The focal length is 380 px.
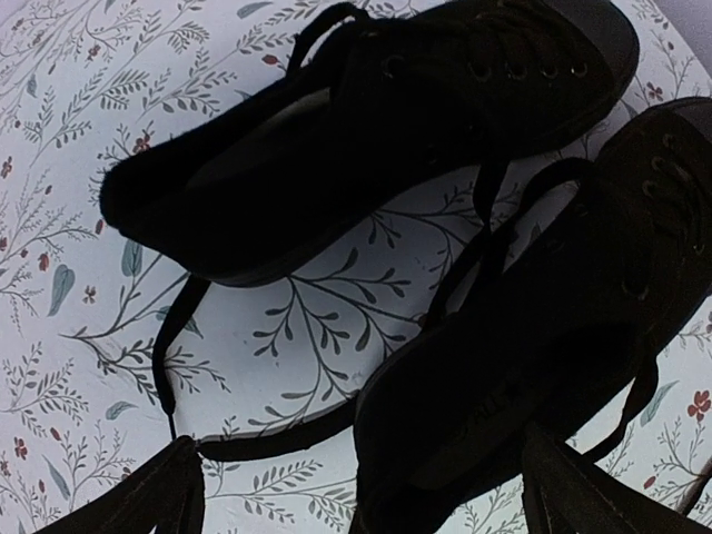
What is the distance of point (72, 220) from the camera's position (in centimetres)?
17.8

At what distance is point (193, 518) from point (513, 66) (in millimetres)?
181

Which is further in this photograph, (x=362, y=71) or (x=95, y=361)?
(x=95, y=361)

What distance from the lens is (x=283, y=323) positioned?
0.162 meters

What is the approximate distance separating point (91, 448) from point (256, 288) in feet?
0.457

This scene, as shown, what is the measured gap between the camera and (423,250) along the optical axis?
16.2cm

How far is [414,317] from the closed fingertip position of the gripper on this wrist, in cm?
7.5

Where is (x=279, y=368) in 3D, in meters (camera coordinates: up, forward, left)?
(-0.045, 0.159, 0.034)

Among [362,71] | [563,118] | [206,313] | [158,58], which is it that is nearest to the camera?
[362,71]

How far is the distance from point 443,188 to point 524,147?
0.041 meters

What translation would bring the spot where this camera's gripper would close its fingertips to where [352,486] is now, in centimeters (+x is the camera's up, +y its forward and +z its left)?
(-4.6, 5.6, 0.4)

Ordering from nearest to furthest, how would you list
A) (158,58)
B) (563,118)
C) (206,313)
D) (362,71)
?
(362,71) → (563,118) → (206,313) → (158,58)

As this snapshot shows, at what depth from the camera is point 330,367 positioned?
0.518 feet

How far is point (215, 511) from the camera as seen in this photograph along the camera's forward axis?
0.496 feet

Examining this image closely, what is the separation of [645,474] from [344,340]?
17.5cm

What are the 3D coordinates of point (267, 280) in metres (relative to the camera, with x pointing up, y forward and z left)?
(-0.007, 0.154, 0.037)

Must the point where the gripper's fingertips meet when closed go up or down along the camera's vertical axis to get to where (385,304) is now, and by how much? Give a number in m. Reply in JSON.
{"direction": "up", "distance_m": 0.036}

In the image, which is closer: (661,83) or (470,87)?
(470,87)

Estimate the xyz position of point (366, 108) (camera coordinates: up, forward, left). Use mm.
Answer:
(48, 109, -3)

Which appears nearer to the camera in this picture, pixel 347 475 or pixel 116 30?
pixel 347 475

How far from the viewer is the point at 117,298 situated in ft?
0.556

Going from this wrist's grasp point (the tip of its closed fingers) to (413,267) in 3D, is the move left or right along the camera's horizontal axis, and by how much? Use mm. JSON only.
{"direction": "right", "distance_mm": 22}

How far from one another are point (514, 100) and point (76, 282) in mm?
232

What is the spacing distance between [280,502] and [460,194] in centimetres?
16.4

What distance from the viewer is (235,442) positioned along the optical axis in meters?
0.155

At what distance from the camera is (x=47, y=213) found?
181mm

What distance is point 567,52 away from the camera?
12.1 cm
